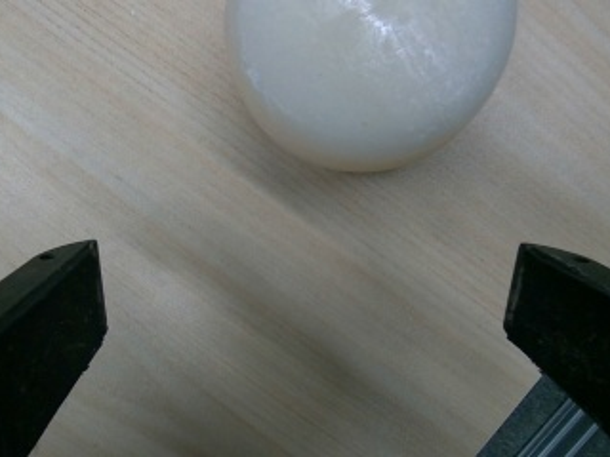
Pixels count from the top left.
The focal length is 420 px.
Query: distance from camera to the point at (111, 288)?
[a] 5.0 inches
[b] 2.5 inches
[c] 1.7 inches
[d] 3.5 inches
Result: a
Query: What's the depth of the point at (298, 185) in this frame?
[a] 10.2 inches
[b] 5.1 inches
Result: b
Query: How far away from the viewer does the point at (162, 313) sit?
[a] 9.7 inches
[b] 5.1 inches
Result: b
